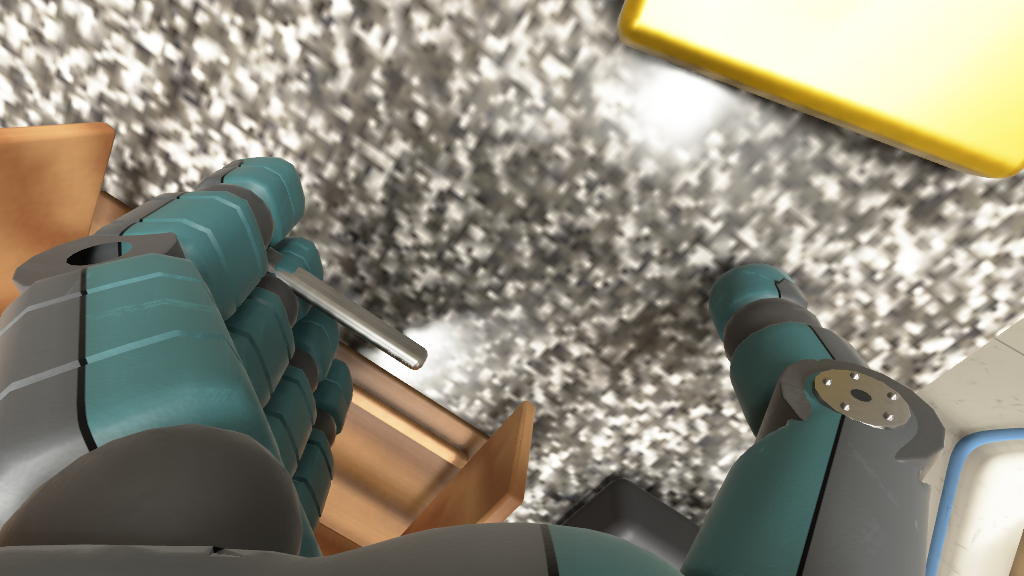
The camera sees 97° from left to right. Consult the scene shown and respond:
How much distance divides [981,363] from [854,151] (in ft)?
1.599

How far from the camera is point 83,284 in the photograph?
72 millimetres

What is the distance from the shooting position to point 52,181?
14.8cm

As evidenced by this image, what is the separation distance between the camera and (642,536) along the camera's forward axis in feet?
0.645

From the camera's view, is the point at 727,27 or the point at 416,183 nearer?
the point at 727,27

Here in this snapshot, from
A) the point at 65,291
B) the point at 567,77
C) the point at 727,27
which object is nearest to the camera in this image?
the point at 65,291

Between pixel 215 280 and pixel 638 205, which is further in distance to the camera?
pixel 638 205

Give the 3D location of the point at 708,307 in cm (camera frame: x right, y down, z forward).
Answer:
(8.0, 0.8, 18.6)

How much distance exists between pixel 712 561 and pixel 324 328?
5.63 inches

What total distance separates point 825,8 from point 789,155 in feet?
0.157

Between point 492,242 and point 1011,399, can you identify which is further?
point 1011,399

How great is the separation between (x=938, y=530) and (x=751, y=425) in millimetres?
485

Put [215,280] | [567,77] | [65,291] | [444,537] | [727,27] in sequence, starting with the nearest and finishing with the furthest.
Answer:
[444,537], [65,291], [215,280], [727,27], [567,77]

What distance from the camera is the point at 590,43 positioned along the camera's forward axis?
15.5 cm

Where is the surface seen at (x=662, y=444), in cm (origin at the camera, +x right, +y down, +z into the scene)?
(7.1, 7.4, 21.5)

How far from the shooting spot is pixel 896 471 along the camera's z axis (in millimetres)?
89

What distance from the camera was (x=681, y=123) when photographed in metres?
0.161

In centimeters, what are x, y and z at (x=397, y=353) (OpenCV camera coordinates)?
(-3.8, 2.2, 15.0)

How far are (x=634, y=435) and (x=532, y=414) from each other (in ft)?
0.220

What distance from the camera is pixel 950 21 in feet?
0.403

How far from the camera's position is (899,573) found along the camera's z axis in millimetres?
74

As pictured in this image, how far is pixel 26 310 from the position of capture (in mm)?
67

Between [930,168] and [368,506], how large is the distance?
0.956 feet
